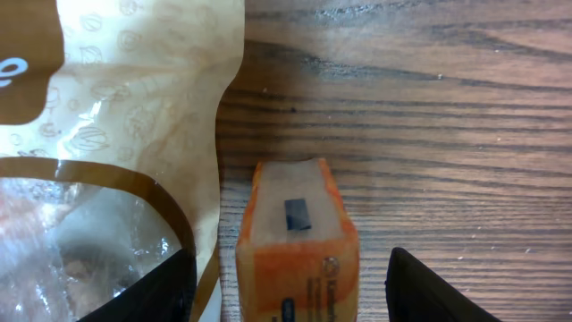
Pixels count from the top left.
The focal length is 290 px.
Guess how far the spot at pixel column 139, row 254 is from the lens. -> Around 92 millimeters
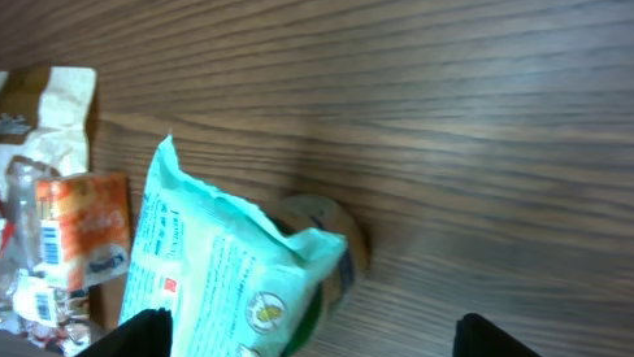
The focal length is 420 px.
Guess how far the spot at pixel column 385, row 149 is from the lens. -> Around 219 millimeters
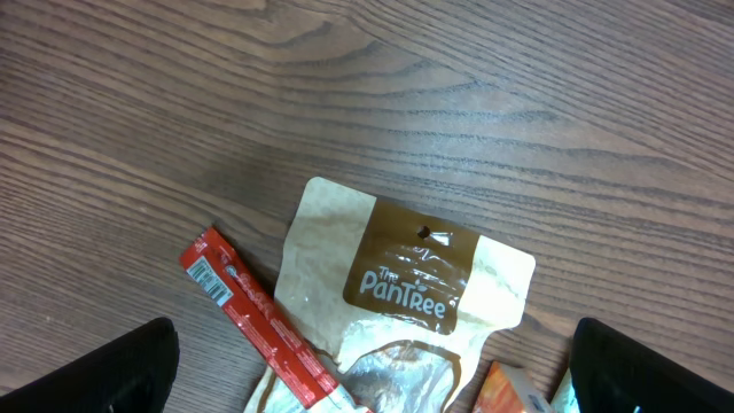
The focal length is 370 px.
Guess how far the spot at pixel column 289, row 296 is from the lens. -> Around 229 millimeters
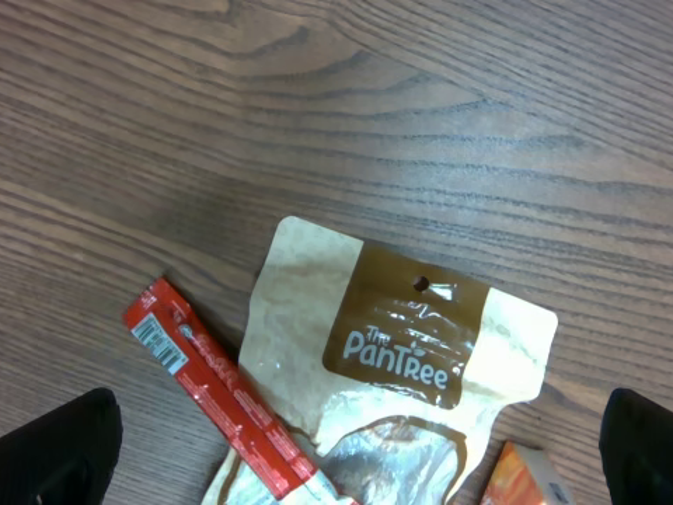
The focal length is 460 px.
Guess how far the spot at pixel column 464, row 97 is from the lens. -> Around 222 millimeters
